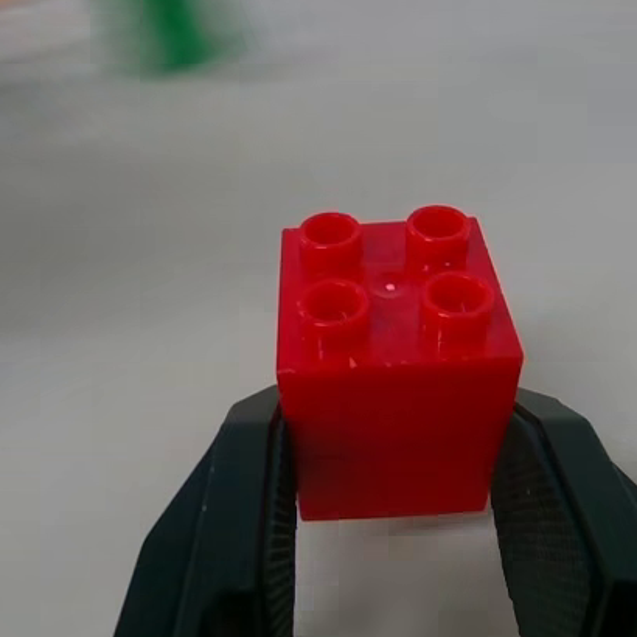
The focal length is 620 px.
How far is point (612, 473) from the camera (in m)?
0.068
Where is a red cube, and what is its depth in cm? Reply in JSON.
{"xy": [398, 348], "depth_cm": 7.7}
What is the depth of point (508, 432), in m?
0.082
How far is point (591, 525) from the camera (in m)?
0.062
